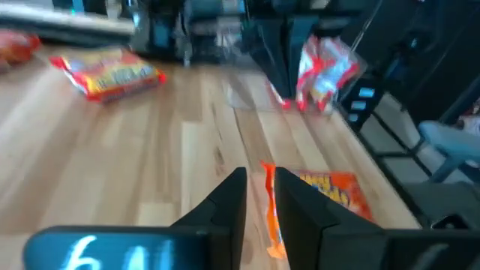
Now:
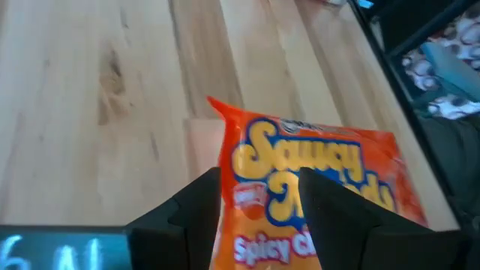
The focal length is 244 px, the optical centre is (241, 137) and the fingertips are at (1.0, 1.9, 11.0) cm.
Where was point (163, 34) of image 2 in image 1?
[237, 140]
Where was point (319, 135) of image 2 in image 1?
[308, 172]
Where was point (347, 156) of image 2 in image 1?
[322, 180]
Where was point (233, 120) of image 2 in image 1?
[269, 168]
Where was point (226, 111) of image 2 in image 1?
[266, 165]
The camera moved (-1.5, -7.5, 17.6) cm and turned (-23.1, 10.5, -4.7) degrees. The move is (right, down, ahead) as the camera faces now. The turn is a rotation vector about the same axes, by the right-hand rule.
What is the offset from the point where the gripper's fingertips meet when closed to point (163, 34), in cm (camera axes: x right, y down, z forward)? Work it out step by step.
Same point in image 1: (237, 140)
Lens distortion: small
Corrected for the turn = (237, 140) rotated by (23.1, -10.5, 4.7) degrees = (193, 33)
Shift in x = 193 - 163 = 30 px
Pixels from centre = 193 - 241 = -48 px
Depth = (focal length * move right - pixels from centre * move ahead) / shift = (244 * (-1.5) - (-48) * 17.6) / 30 = (-366 - (-844.8)) / 30 = 478.8 / 30 = 16.0 cm
Right of the camera = (x - centre x) * depth / focal length = (163 - 241) * 16.0 / 244 = -5.1 cm
Down from the camera = (y - centre y) * depth / focal length = (34 - 137) * 16.0 / 244 = -6.8 cm
From the fingertips = (right, down, depth) - fingertips = (-5.1, -6.8, 16.0) - (1.0, 1.9, 11.0) = (-6.1, -8.7, 5.0) cm
Between the fingers? no
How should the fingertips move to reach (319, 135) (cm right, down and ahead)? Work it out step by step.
Same point in image 1: (308, 172)
Lens distortion: small
Corrected for the turn = (308, 172) rotated by (23.1, -10.5, 4.7) degrees = (263, 76)
Shift in y = 76 - 135 = -59 px
Pixels from centre = 76 - 137 = -61 px
Depth = (focal length * move down - pixels from centre * move ahead) / shift = (244 * (-7.5) - (-61) * 17.6) / (-59) = (-1830 - (-1073.6)) / (-59) = -756.4 / (-59) = 12.8 cm
Right of the camera = (x - centre x) * depth / focal length = (319 - 241) * 12.8 / 244 = 4.1 cm
Down from the camera = (y - centre y) * depth / focal length = (135 - 137) * 12.8 / 244 = -0.1 cm
From the fingertips = (right, down, depth) - fingertips = (4.1, -0.1, 12.8) - (1.0, 1.9, 11.0) = (3.1, -2.0, 1.8) cm
Between the fingers? no
